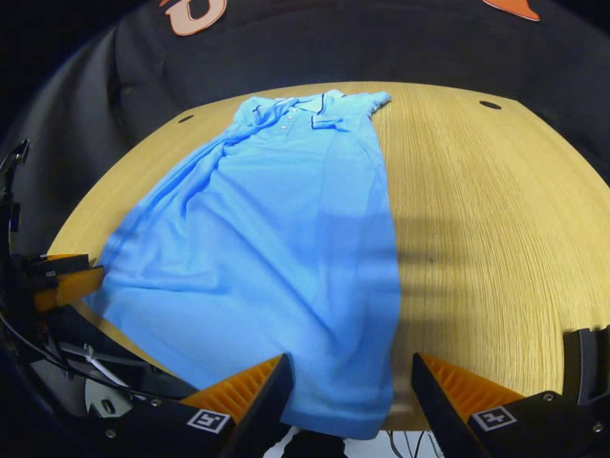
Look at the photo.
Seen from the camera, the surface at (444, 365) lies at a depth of 99 mm.
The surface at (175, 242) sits 228 mm from the camera.
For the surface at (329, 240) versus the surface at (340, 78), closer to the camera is the surface at (329, 240).
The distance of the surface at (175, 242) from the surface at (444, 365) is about 250 mm.
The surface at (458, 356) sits 112 mm from the camera.
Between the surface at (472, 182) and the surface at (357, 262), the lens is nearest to the surface at (357, 262).
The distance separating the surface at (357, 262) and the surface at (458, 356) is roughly 100 mm.
